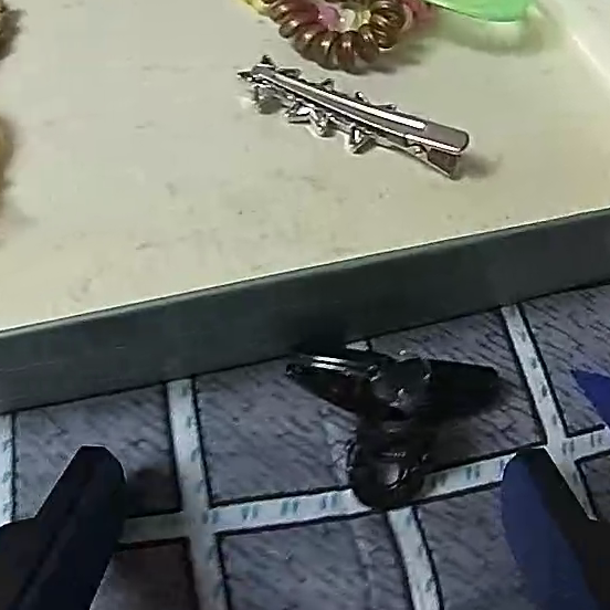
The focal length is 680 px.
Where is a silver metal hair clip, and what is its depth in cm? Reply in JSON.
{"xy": [374, 125], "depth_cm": 17.6}
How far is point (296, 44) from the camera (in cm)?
19.1
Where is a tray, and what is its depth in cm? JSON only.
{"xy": [153, 230], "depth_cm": 15.7}
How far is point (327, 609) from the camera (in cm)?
11.7
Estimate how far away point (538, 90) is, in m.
0.20
